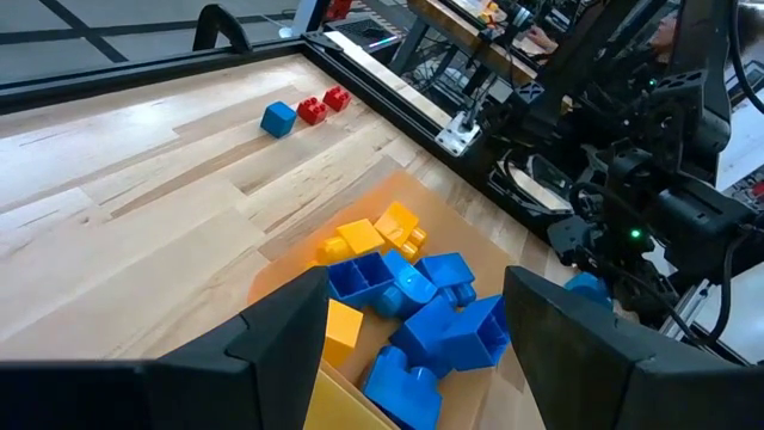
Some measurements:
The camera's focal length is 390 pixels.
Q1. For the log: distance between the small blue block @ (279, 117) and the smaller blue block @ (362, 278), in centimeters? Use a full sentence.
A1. In the real scene, the small blue block @ (279, 117) and the smaller blue block @ (362, 278) are separated by 25.5 centimeters, point to point.

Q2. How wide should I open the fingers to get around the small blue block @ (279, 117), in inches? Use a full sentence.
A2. The span of the small blue block @ (279, 117) from edge to edge is 1.4 inches.

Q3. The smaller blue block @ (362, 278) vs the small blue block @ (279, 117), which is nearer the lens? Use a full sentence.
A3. Looking at the smaller blue block @ (362, 278) and the small blue block @ (279, 117), what sits nearer the lens is the smaller blue block.

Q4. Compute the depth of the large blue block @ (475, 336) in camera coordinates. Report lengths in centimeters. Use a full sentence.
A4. The range from the camera to the large blue block @ (475, 336) is 30.0 centimeters.

